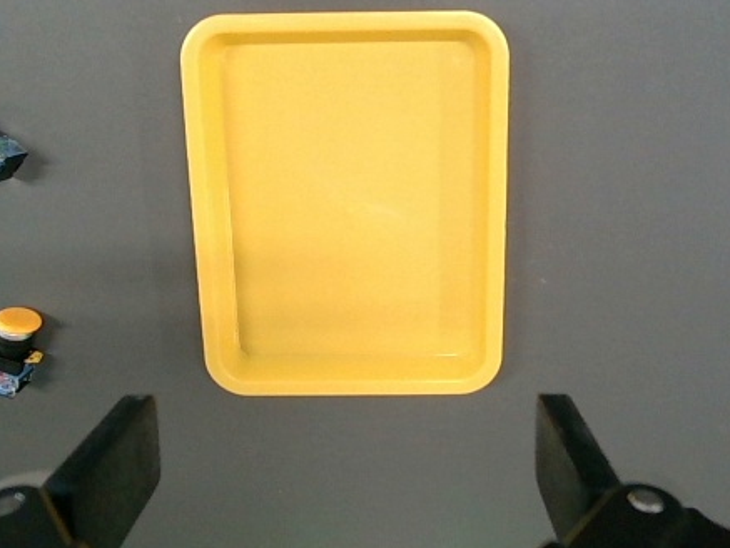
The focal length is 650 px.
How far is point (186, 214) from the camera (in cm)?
58.4
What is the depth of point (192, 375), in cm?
61.6
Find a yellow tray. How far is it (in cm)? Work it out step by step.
Position in the image: (344, 204)
Edge pixels: (345, 12), (345, 395)
Apparent size = 395 - 12 = 383 px
Actual size: about 33.5 cm
Distance = focal length * actual size / apparent size = 650 * 33.5 / 383 = 56.9 cm
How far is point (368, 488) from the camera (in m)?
0.637
